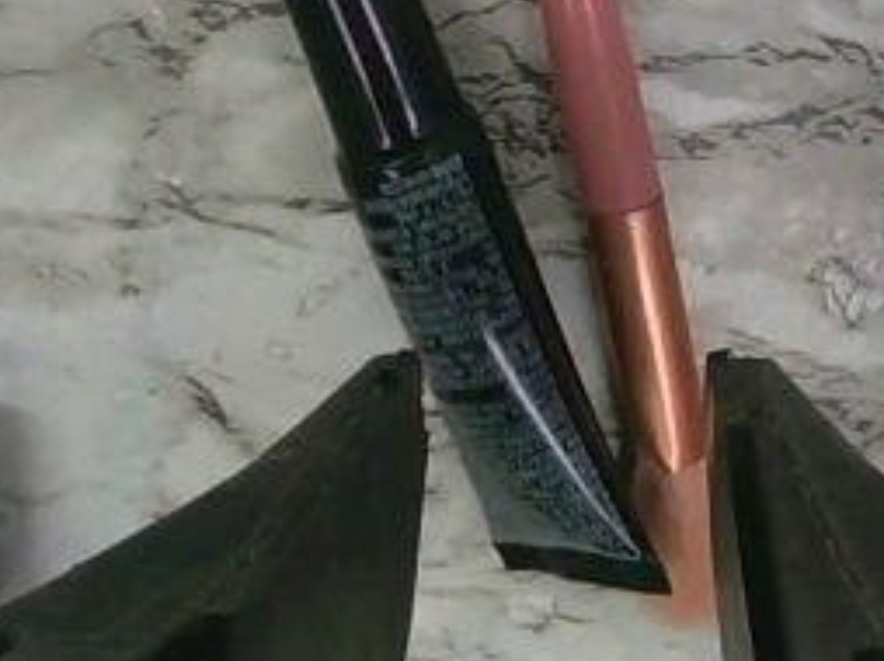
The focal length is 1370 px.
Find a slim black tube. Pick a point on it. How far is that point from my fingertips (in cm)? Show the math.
Where the fingertips would meet: pixel (573, 394), depth ≈ 14.9 cm
Slim black tube: pixel (419, 168), depth ≈ 16.2 cm
Ahead = object depth − fingertip depth = 16.2 − 14.9 = 1.3 cm
Right of the fingertips ≈ -1.9 cm
Down from the fingertips ≈ -2.5 cm
Straight-line distance = √(ahead² + right² + down²) = √(1.3² + (-1.9)² + (-2.5)²) = 3.4 cm
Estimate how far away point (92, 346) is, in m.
0.185
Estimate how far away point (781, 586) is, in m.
0.098
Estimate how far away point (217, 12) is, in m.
0.170
